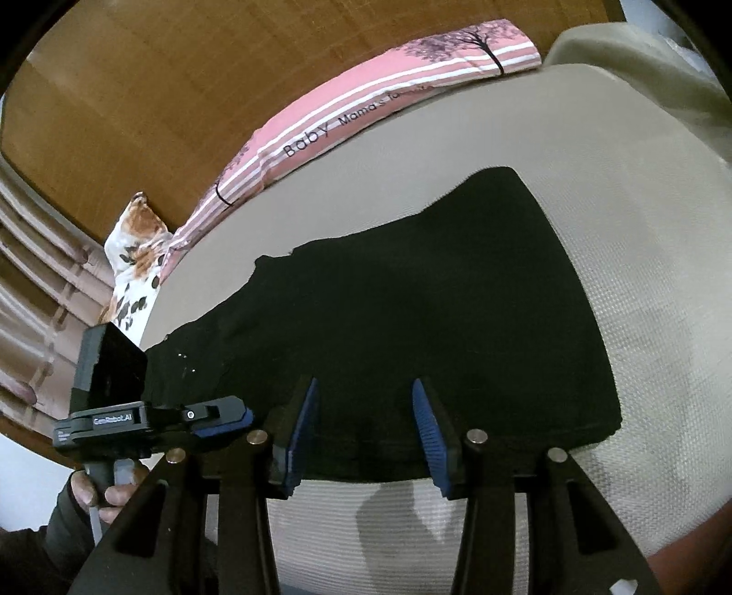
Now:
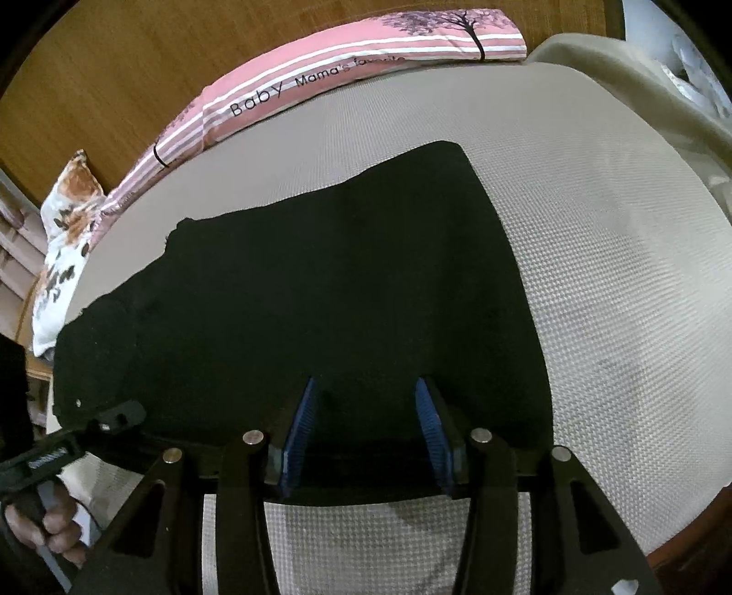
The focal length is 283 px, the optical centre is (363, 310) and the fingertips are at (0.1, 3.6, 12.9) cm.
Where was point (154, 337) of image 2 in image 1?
[241, 356]
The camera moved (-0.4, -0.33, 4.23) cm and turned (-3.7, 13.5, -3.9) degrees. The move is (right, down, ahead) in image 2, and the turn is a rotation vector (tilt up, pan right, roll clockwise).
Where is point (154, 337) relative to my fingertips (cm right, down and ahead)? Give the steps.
In image 1: (241, 356)
Lens distortion: too large to triangulate
Depth ≈ 18.7 cm
Right of the camera ≈ -17.5 cm
Down from the camera ≈ 2.2 cm
Offset = (right, down, depth) − fingertips = (-17.5, 2.2, 18.7) − (0.1, 3.6, 12.9) = (-17.6, -1.4, 5.8) cm
Between the fingers? no
